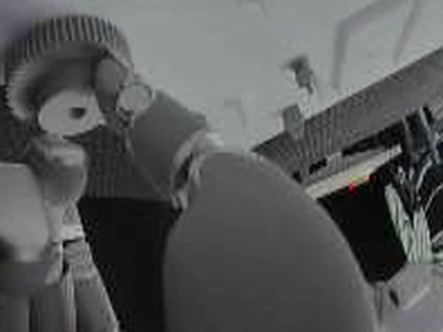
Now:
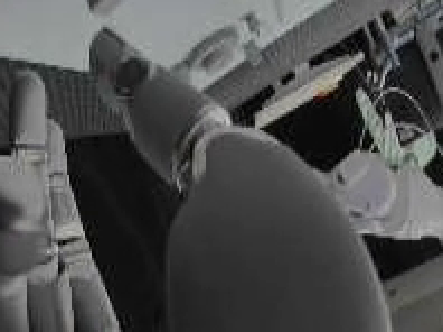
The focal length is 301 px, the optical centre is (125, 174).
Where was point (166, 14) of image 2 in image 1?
[168, 20]
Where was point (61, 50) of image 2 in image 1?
out of view
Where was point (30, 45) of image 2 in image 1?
out of view
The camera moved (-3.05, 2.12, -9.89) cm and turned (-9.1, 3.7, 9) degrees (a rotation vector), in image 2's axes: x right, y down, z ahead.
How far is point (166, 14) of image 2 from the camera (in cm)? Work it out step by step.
Match in image 1: (168, 20)
Lens distortion: too large to triangulate
Depth ≈ 21.6 cm
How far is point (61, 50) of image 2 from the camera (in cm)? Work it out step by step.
Match in image 1: out of view, so can't triangulate
Depth ≈ 19.9 cm
